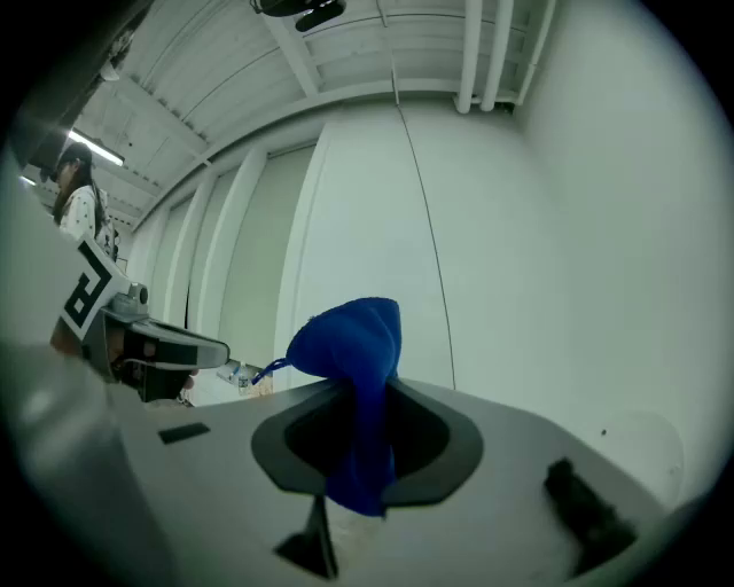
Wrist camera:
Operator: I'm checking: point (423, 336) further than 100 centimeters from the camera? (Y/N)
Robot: N
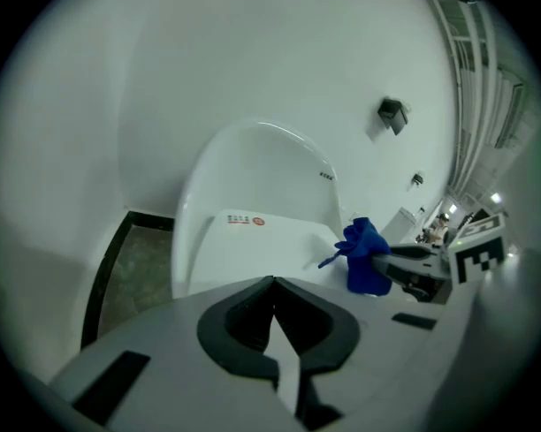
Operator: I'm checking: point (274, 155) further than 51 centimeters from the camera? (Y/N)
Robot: N
